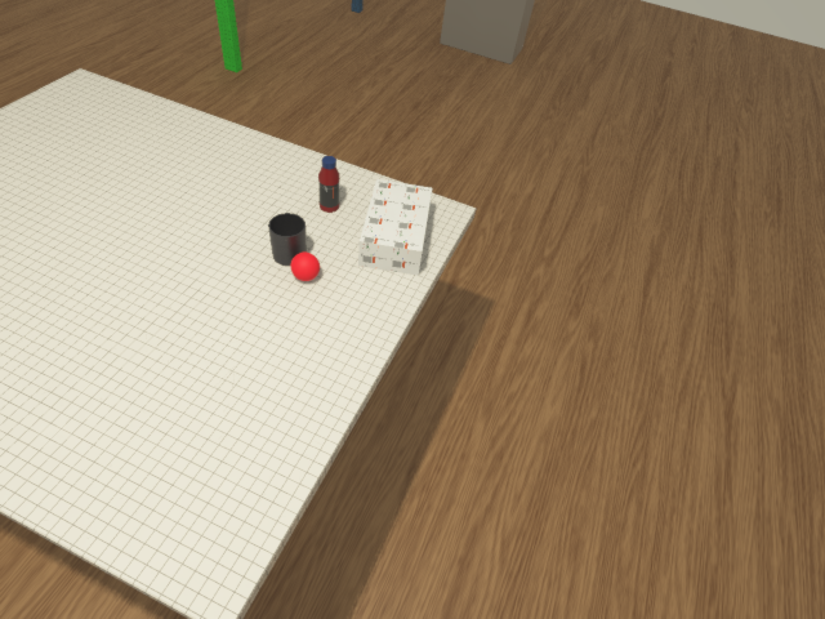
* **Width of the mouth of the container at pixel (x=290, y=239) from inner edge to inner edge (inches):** 2.6
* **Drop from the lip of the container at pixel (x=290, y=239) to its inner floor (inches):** 2.8
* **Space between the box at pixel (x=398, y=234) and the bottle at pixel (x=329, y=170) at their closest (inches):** 3.0
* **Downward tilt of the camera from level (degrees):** 49
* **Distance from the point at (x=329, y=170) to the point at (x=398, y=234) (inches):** 8.3
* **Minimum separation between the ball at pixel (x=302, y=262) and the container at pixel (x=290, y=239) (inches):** 0.3
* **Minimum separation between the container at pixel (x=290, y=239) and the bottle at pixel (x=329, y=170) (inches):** 4.7
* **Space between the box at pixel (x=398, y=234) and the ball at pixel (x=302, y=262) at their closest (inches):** 3.2
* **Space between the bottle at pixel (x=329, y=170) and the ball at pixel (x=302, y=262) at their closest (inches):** 6.9
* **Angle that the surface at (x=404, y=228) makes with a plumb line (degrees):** 90
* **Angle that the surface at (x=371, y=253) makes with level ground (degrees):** 90
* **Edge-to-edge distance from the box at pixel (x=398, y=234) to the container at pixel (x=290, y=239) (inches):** 4.2
